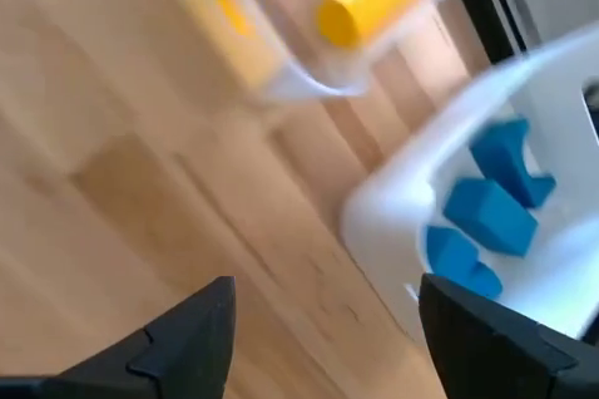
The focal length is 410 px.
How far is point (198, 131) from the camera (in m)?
0.211
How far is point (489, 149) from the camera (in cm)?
28.1
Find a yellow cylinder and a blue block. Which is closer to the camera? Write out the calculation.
Yellow cylinder: at (356, 15), depth ~ 21.2 cm
Blue block: at (481, 208), depth ~ 25.9 cm
Comparison: 21.2 < 25.9
Answer: yellow cylinder
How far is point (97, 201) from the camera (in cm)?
19.3
